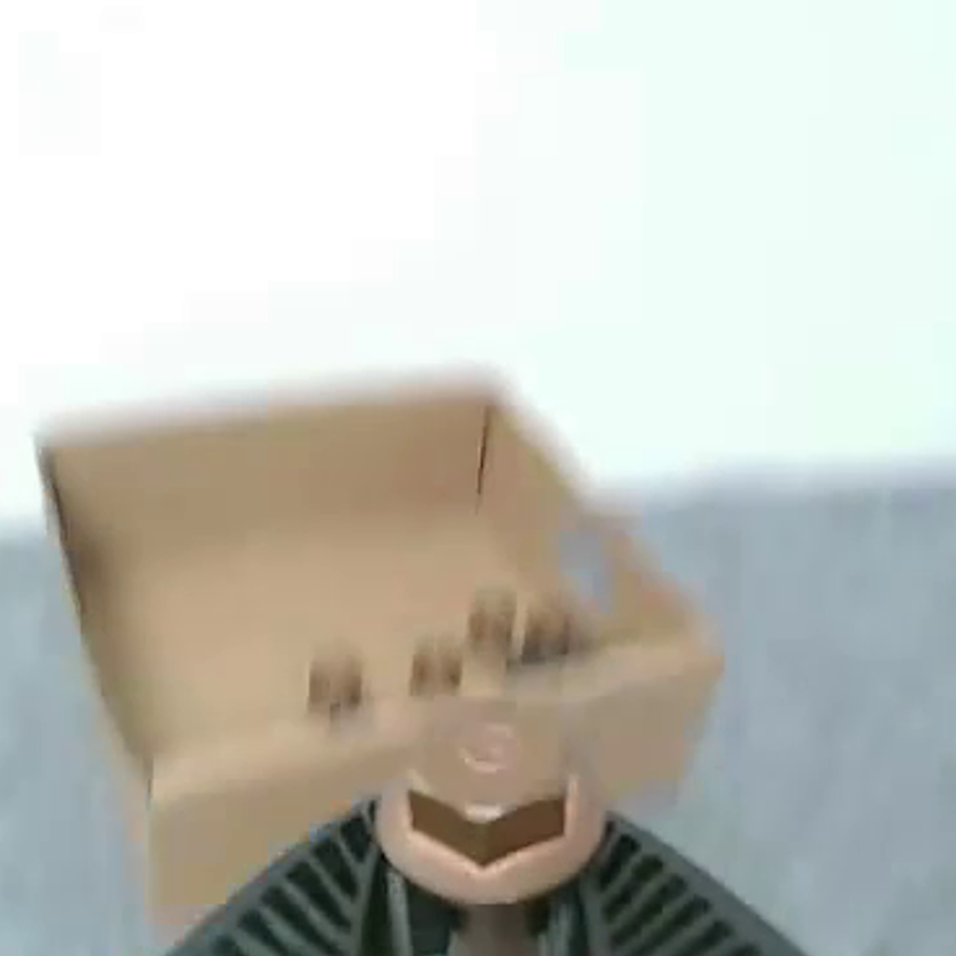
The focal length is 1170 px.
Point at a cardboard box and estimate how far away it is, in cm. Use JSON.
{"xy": [242, 536], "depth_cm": 50.2}
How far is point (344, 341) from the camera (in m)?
0.502
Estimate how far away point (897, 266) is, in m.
0.566
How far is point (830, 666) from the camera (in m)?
0.508
